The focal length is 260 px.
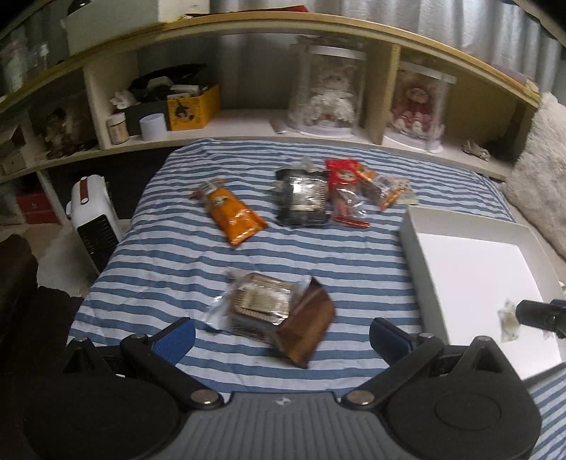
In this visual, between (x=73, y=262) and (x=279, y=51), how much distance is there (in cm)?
88.6

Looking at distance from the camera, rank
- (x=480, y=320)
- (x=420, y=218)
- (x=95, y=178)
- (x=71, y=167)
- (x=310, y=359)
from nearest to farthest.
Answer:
1. (x=310, y=359)
2. (x=480, y=320)
3. (x=420, y=218)
4. (x=95, y=178)
5. (x=71, y=167)

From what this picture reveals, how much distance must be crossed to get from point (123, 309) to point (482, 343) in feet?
1.001

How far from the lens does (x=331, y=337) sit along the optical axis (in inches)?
10.50

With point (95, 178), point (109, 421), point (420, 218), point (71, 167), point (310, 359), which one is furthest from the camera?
point (71, 167)

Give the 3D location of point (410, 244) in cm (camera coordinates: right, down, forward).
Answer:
(17.4, -1.9, 33.2)

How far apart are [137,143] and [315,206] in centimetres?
50.5

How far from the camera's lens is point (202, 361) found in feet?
0.761

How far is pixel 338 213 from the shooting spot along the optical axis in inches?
14.43

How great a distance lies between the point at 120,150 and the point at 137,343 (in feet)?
2.180

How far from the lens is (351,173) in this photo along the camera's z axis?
0.395m

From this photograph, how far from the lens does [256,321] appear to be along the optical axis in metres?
0.244

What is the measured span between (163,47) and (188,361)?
0.877m

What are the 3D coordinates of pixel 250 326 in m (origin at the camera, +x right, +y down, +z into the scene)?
(-0.031, 0.067, 0.251)

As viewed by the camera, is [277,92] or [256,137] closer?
[256,137]

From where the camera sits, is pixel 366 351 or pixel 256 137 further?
pixel 256 137

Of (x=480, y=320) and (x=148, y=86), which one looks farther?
(x=148, y=86)

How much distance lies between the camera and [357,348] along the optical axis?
0.855ft

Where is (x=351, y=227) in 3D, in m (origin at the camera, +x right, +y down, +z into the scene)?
(0.100, -0.045, 0.375)

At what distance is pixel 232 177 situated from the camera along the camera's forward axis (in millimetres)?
419

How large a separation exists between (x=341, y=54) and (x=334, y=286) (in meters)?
0.461

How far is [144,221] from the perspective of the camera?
34.6 cm

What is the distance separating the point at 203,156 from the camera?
483mm
